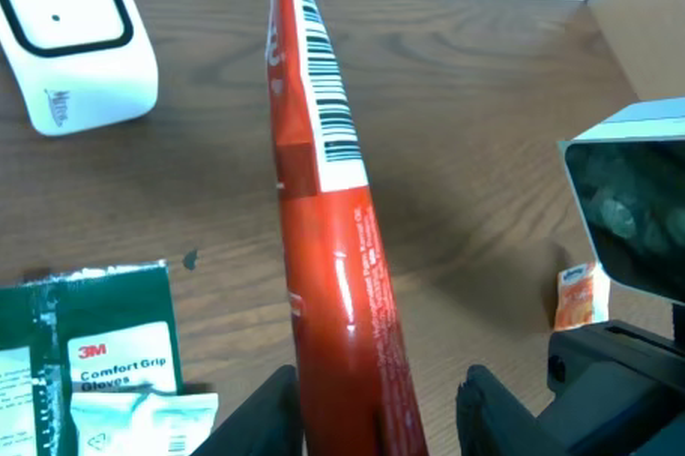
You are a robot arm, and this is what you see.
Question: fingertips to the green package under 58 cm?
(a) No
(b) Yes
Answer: b

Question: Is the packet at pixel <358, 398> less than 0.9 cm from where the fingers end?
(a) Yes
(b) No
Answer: b

